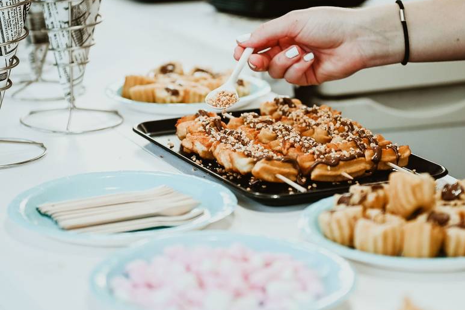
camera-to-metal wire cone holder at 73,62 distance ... 51 inches
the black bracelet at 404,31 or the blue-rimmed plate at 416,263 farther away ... The black bracelet
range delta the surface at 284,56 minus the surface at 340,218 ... 14 inches
